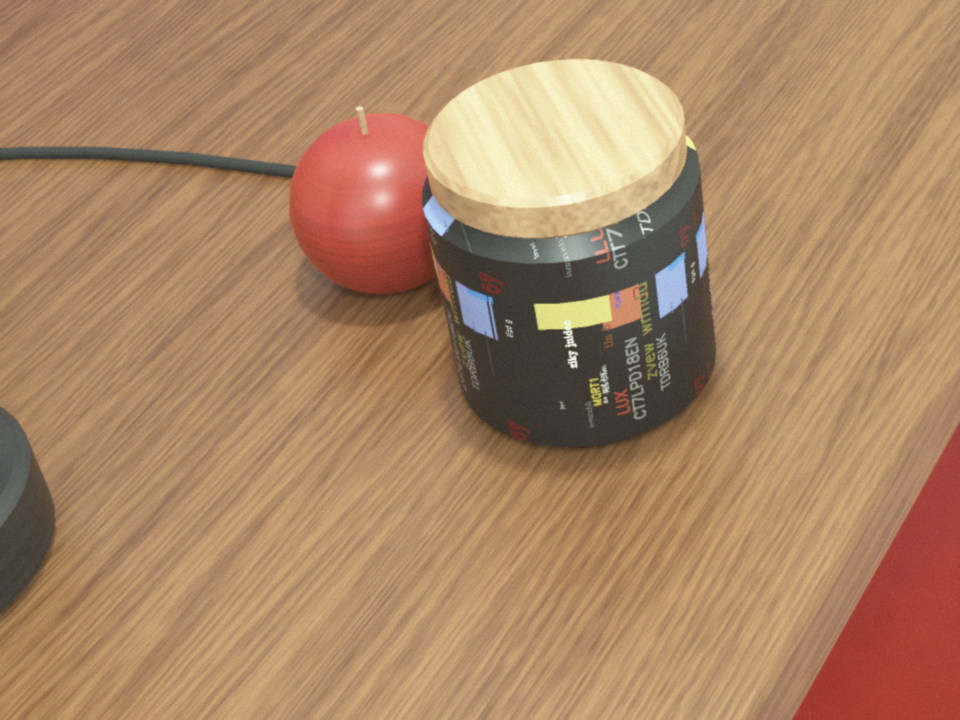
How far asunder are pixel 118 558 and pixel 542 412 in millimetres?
147

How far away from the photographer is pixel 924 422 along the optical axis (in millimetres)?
584

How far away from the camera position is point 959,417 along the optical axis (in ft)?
2.03

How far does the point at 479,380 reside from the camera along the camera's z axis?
59.1 cm

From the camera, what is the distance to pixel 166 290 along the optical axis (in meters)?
0.70

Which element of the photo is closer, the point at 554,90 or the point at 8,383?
the point at 554,90

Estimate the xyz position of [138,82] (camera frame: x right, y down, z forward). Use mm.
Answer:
(-157, -128, 831)

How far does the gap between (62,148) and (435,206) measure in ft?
0.92

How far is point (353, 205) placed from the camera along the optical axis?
63.6 cm

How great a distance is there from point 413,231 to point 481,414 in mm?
77

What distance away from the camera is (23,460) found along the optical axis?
0.58 meters

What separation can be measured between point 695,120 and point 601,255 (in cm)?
21.4

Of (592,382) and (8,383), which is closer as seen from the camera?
(592,382)

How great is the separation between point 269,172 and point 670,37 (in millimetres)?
187

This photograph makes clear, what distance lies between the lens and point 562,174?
54.0cm

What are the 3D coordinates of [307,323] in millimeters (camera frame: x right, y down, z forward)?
(-64, -14, 671)

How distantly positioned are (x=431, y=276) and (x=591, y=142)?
12.8 centimetres

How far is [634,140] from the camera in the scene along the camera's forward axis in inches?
21.59

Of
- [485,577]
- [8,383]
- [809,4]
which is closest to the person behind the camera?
[485,577]

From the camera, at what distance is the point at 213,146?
0.78m

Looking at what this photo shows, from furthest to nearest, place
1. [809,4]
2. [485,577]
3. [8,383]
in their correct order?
1. [809,4]
2. [8,383]
3. [485,577]

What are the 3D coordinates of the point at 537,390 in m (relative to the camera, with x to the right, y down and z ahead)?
(0.018, 0.010, 0.576)
